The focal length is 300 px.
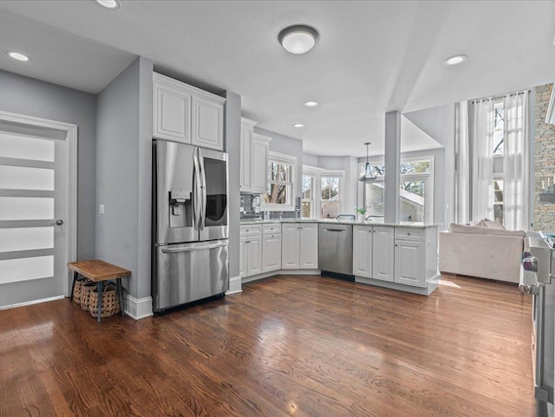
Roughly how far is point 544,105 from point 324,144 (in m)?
5.34

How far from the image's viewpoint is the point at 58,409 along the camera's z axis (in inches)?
64.0

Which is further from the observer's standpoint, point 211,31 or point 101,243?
point 101,243

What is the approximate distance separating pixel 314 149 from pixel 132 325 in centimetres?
594

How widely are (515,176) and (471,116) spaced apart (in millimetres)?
1953

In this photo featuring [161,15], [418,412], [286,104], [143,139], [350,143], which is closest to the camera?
[418,412]

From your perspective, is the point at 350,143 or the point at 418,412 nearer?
the point at 418,412

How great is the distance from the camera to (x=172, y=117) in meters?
3.19

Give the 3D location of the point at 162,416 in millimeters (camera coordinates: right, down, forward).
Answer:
(-606, 1094, 1560)

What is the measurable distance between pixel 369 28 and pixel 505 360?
2.73m

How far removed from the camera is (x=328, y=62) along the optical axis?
297 cm

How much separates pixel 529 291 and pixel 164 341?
2.49 meters

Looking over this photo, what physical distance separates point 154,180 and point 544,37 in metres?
3.71

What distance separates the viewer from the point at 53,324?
109 inches

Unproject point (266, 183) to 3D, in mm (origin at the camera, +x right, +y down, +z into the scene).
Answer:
(-177, -421, 4888)

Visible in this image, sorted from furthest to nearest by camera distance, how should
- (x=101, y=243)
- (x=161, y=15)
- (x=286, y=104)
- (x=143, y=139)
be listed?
(x=286, y=104) → (x=101, y=243) → (x=143, y=139) → (x=161, y=15)

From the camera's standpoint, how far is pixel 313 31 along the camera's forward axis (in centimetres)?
243

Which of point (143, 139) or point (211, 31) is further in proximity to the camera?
point (143, 139)

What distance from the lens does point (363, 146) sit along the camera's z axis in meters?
7.22

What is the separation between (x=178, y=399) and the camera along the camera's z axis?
1697 millimetres

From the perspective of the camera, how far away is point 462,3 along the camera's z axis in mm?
2066

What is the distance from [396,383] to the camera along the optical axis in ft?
6.07

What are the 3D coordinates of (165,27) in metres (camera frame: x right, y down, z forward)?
(-0.92, -1.49, 2.44)
